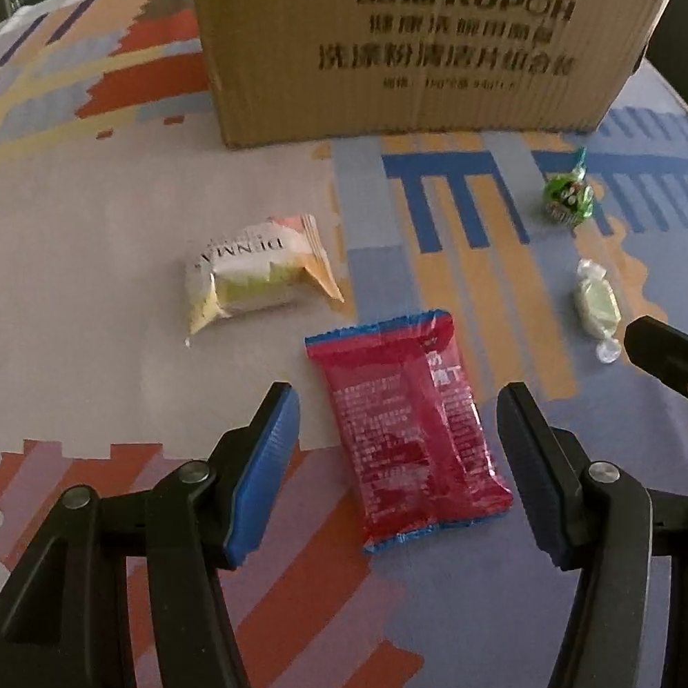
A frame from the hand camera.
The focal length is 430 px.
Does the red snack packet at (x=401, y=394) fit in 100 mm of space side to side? yes
